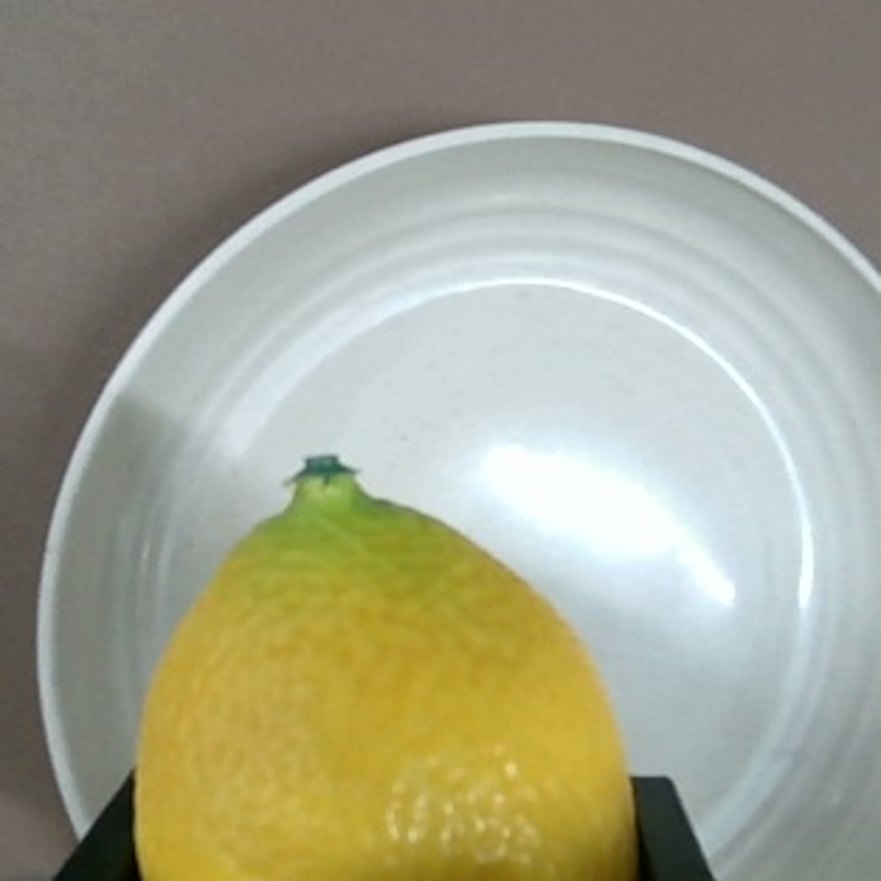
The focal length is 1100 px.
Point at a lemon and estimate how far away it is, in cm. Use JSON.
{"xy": [387, 800], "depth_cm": 11.2}
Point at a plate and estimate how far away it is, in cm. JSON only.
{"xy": [581, 341], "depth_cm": 23.3}
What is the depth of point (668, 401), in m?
0.238
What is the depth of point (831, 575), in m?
0.249
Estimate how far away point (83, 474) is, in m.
0.192
